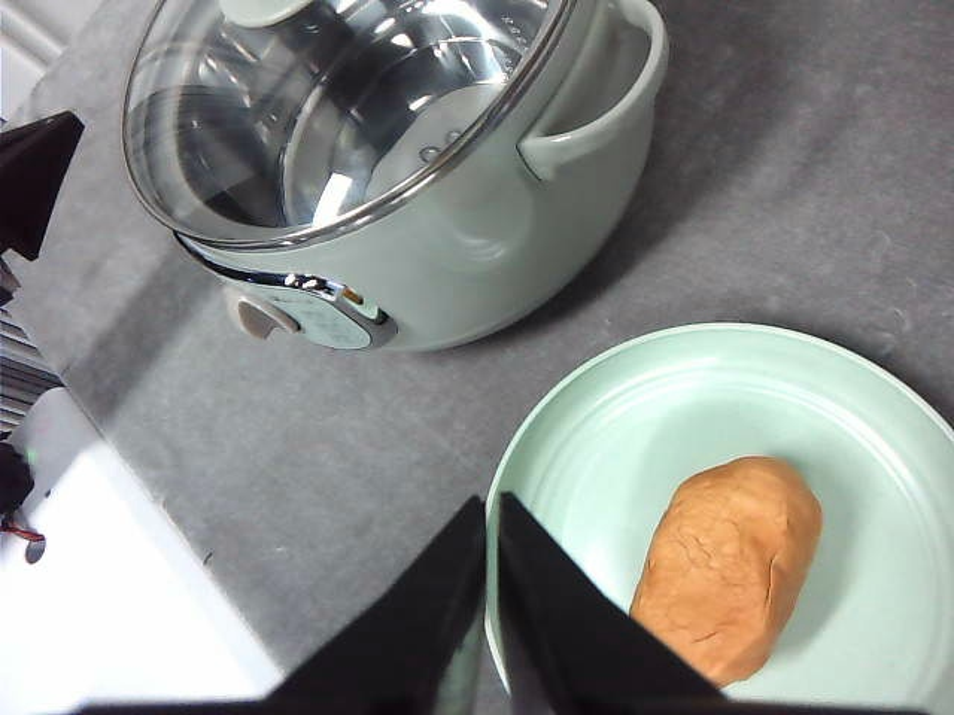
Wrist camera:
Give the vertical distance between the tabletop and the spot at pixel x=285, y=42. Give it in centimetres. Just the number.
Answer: 8.5
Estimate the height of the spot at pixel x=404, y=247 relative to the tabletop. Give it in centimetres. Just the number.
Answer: 11.2
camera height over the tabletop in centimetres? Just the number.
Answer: 31.5
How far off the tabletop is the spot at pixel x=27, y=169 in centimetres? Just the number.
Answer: 14.9
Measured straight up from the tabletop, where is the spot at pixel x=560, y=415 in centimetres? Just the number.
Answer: 1.9
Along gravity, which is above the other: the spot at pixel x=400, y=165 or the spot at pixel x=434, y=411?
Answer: spot at pixel x=400, y=165
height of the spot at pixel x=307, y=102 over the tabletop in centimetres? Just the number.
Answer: 5.6
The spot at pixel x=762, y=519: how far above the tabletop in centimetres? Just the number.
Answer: 5.3
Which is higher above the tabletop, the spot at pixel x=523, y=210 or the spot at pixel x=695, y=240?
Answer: spot at pixel x=523, y=210
